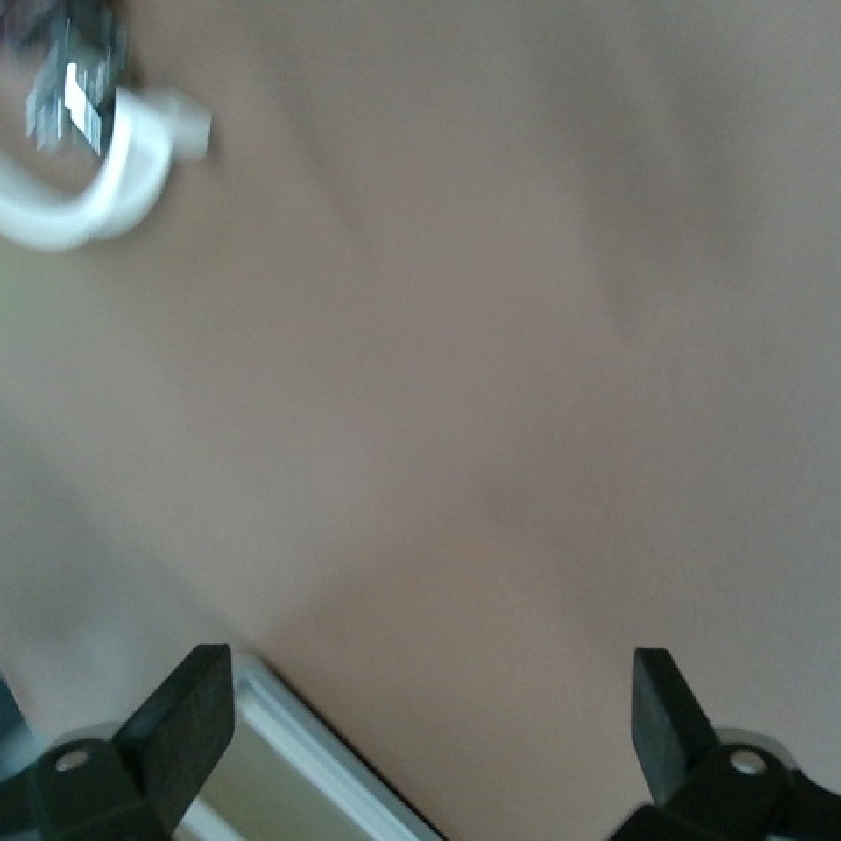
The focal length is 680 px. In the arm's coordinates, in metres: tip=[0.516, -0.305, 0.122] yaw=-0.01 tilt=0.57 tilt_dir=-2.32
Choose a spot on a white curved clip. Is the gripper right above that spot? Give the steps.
White curved clip: at (163, 127)
Spot straight below the gripper: (575, 441)
Gap right in the picture ≈ -0.161 m
Gap up in the picture ≈ 0.113 m
Picture right, in the arm's axes = (cos(yaw), sin(yaw)) = (cos(-0.01), sin(-0.01)) = (1.000, -0.010)
Picture up, in the arm's axes = (-sin(yaw), cos(yaw)) = (0.010, 1.000)
Move = gap right × picture right + gap up × picture up = -0.161 × (1.000, -0.010) + 0.113 × (0.010, 1.000) = (-0.160, 0.115) m
Goal = tip + move = (0.516, -0.305) + (-0.160, 0.115) = (0.356, -0.190) m
Length of the move = √((-0.160)² + 0.115²) = 0.197 m
Lined up (within 0.02 m)? 0.197 ≥ 0.02, so no
